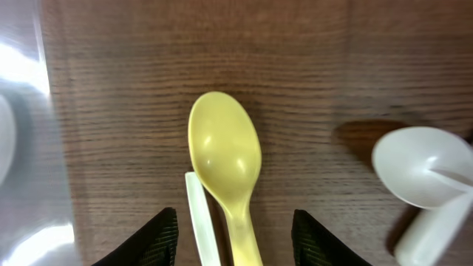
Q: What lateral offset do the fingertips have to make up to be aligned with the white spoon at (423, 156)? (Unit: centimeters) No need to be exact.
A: Right 9 centimeters.
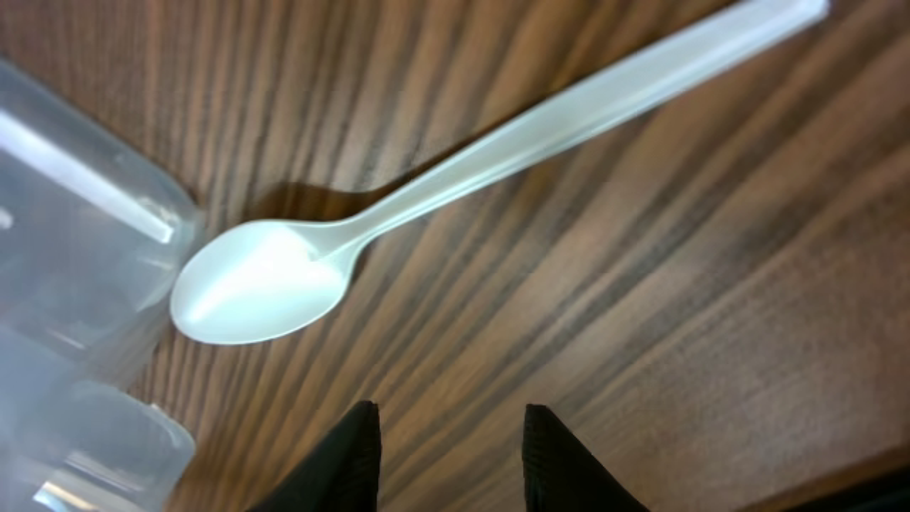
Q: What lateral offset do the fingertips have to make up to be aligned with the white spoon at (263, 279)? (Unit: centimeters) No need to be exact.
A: Left 5 centimeters.
